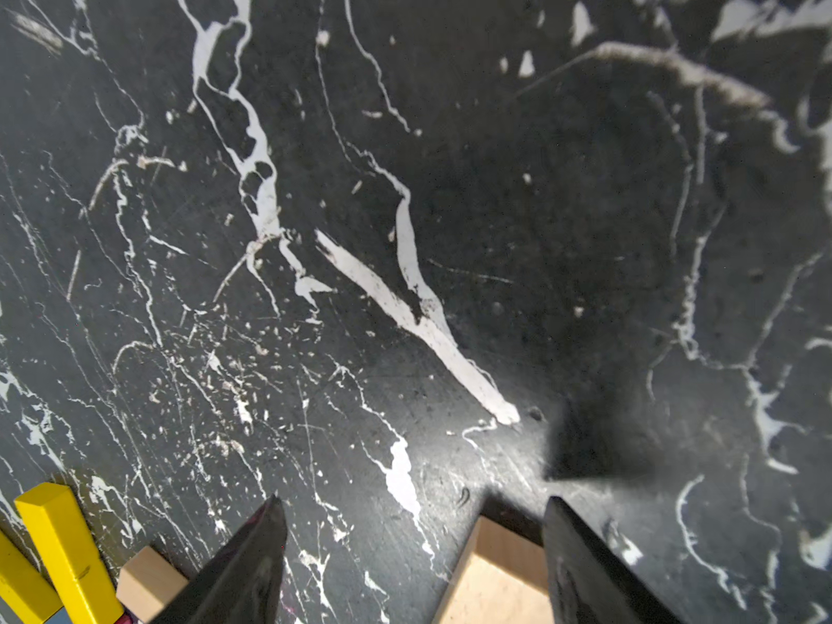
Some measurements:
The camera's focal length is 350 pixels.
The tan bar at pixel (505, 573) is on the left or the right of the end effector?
right

